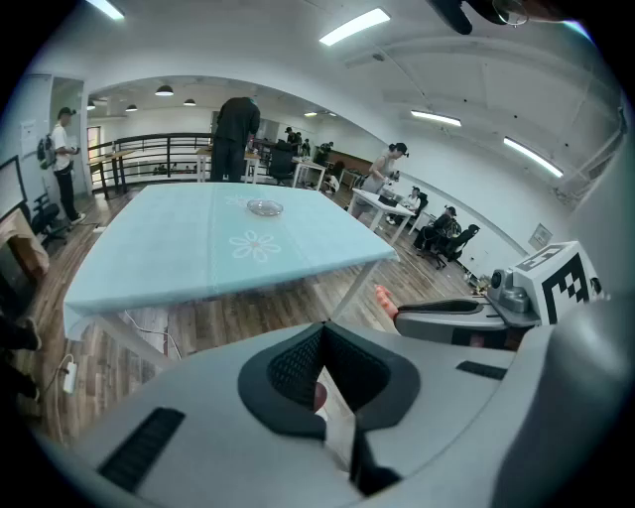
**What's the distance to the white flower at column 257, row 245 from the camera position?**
44.2 centimeters

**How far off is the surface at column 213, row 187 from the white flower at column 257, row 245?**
58.2 centimeters

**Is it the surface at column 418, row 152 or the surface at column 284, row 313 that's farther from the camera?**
The surface at column 418, row 152

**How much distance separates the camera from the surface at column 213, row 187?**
69.6 centimeters

